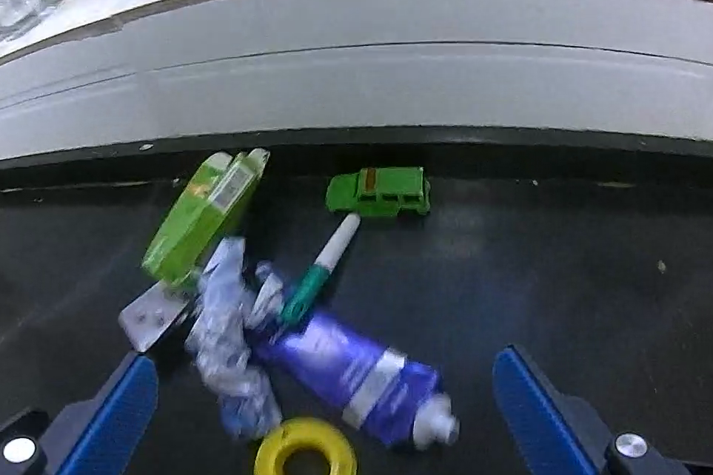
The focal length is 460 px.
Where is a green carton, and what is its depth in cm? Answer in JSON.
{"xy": [203, 216], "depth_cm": 30.9}
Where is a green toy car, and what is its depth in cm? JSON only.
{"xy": [381, 192], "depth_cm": 32.9}
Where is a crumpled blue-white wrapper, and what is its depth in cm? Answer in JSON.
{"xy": [229, 340], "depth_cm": 26.5}
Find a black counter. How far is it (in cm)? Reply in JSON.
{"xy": [622, 311], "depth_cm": 25.9}
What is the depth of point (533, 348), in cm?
26.2
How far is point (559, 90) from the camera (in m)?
0.279
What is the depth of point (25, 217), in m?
0.442
